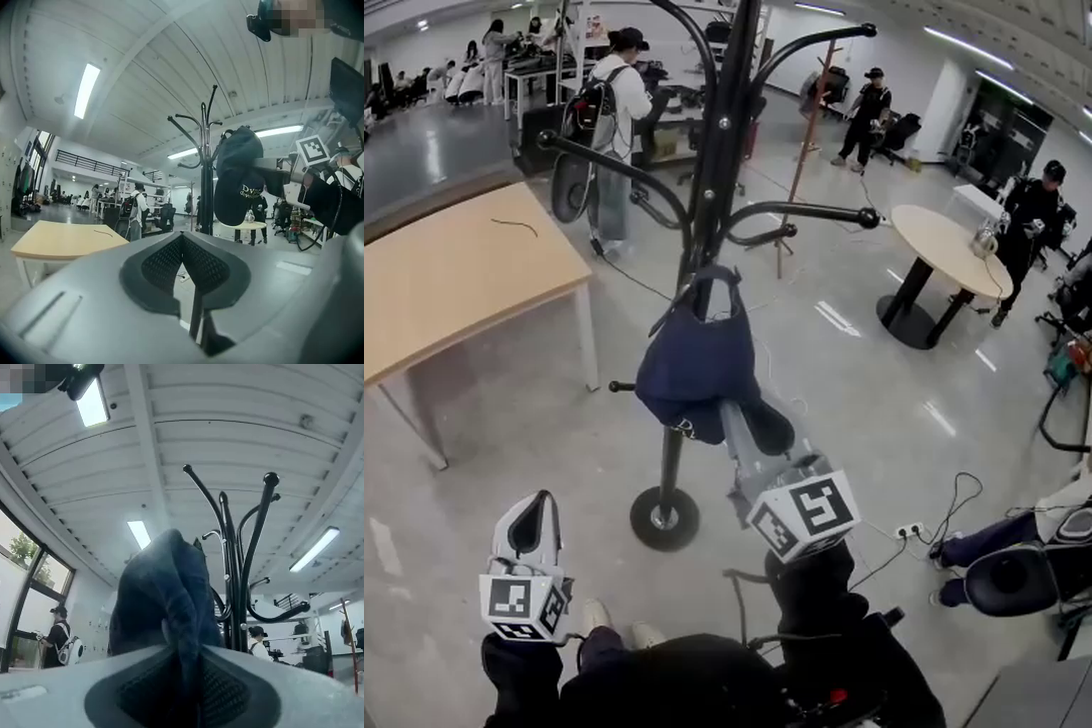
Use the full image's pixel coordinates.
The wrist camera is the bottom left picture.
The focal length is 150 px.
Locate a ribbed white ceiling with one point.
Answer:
(268, 389)

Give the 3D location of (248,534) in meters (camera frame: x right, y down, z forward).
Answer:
(0.994, -0.192, 2.191)

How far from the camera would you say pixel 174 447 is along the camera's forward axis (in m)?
1.34

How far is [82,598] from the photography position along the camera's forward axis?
106.97 inches

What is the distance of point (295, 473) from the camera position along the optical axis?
1.35m

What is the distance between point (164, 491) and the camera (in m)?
1.65

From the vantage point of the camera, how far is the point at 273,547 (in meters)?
2.36

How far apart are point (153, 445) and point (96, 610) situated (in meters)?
2.81

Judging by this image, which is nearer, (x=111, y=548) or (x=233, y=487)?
(x=233, y=487)

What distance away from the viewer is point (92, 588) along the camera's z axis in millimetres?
3093

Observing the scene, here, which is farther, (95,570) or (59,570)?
(95,570)

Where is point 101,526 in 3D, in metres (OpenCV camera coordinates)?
(-1.254, -0.331, 2.269)

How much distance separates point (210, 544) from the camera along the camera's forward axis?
2466 millimetres

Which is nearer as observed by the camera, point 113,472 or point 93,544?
point 113,472

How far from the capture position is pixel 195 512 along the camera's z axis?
1.96 m

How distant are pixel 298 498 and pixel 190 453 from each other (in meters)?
1.38

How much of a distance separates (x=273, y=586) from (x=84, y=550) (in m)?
4.37

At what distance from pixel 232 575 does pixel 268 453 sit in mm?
1553
